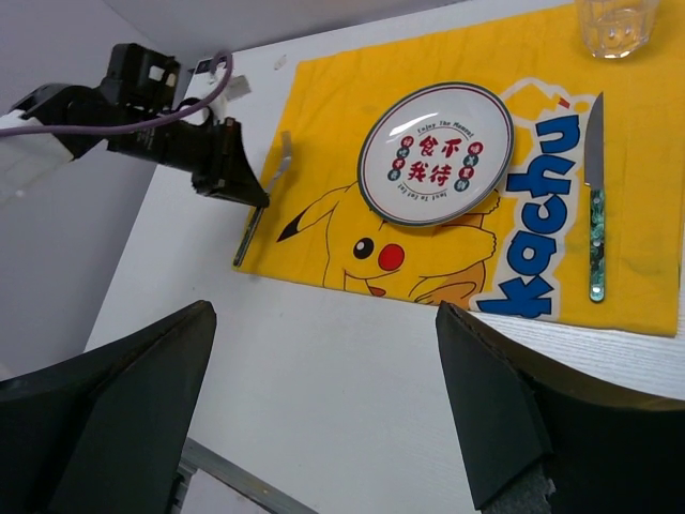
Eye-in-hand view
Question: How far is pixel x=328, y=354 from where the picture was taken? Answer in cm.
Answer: Roughly 52.7cm.

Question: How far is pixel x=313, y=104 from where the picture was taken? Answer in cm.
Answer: Roughly 68.5cm.

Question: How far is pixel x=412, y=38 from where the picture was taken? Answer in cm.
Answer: Roughly 62.3cm.

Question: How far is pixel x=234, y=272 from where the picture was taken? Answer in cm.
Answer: Roughly 65.8cm.

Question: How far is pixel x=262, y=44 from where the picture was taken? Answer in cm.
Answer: Roughly 82.3cm.

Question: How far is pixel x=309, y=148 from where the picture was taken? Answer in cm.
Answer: Roughly 65.5cm.

